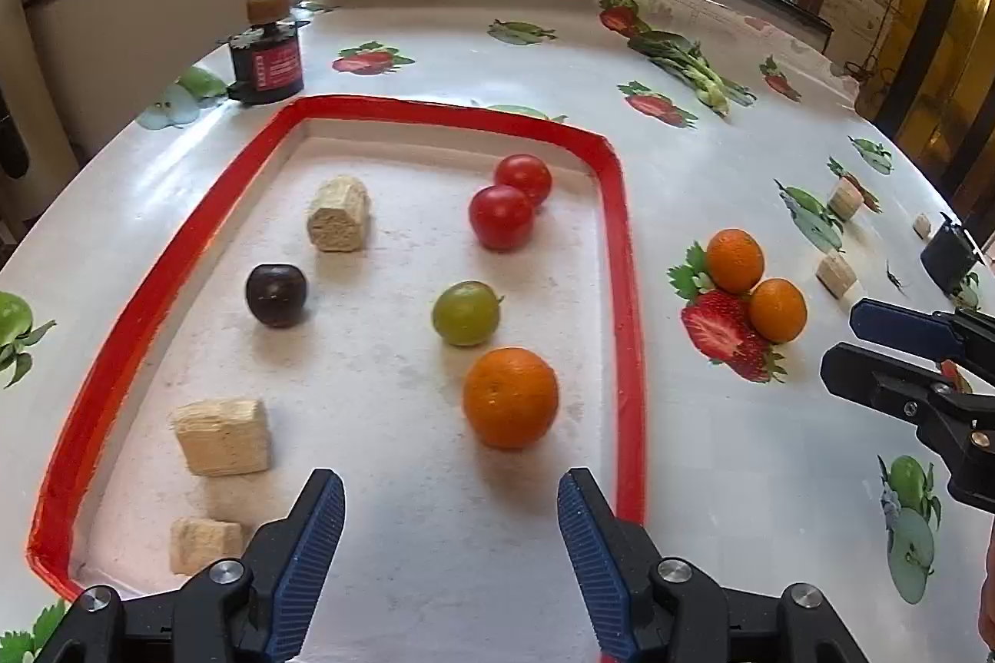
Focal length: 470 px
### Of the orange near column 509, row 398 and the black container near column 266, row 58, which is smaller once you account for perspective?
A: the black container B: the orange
B: the orange

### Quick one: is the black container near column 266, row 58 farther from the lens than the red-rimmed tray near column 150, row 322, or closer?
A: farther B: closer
A: farther

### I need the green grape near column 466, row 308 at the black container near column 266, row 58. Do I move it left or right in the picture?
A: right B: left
B: left

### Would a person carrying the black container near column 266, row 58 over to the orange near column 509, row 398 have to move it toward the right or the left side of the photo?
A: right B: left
A: right

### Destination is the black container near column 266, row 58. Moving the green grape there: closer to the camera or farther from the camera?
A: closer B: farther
B: farther

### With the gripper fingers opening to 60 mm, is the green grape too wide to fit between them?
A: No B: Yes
A: No

